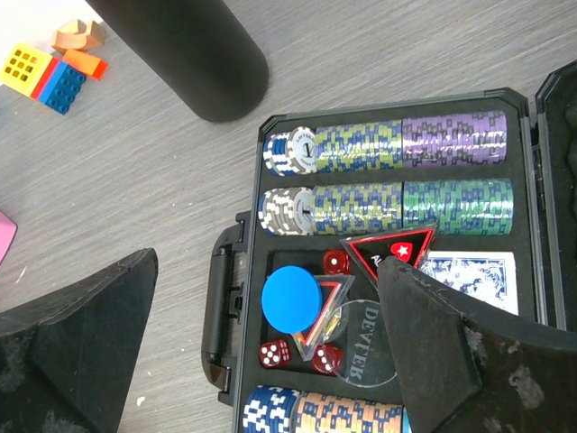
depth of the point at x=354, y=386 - 0.266 m
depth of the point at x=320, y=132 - 0.314 m
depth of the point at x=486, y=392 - 0.075 m
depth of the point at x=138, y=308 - 0.128 m
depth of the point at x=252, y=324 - 0.307 m
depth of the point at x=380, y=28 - 0.397 m
